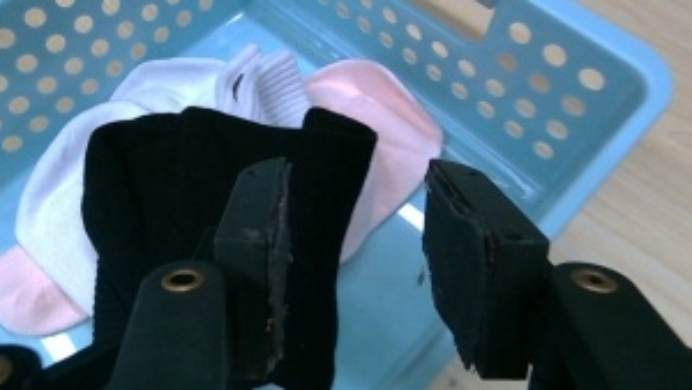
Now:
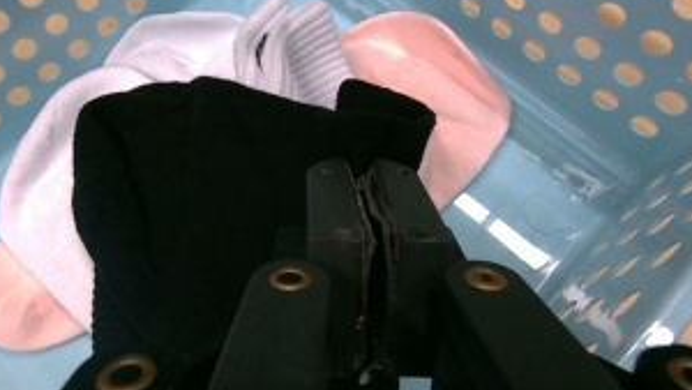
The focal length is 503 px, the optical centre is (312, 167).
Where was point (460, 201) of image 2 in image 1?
[403, 211]
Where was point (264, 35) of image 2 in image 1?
[240, 75]
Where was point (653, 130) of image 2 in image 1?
[550, 152]
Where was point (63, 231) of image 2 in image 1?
[71, 234]
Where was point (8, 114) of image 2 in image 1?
[28, 138]
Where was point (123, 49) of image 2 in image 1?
[126, 87]
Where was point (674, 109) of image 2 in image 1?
[561, 135]
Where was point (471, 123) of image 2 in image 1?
[410, 148]
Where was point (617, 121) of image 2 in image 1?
[524, 146]
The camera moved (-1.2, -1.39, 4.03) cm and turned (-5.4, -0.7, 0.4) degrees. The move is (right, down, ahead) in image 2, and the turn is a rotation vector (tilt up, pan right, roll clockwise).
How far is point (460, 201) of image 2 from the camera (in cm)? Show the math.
In image 1: (403, 211)
Lens distortion: small
Without the rotation = (403, 211) rotated by (5.4, 0.7, -0.4) degrees = (409, 163)
Parallax in x = 409 - 460 = -51 px
Pixels from centre = 409 - 312 = 97 px
Depth = (focal length * move right - pixels from centre * move ahead) / parallax = (503 * (-1.2) - 97 * 4.03) / (-51) = (-603.6 - 390.91) / (-51) = -994.51 / (-51) = 19.5 cm
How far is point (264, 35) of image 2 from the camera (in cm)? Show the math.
In image 1: (240, 75)
Lens distortion: small
Without the rotation = (240, 75) rotated by (5.4, 0.7, -0.4) degrees = (244, 26)
Parallax in x = 244 - 264 = -20 px
Pixels from centre = 244 - 312 = -68 px
Depth = (focal length * move right - pixels from centre * move ahead) / parallax = (503 * (-1.2) - (-68) * 4.03) / (-20) = (-603.6 - (-274.04)) / (-20) = -329.56 / (-20) = 16.5 cm
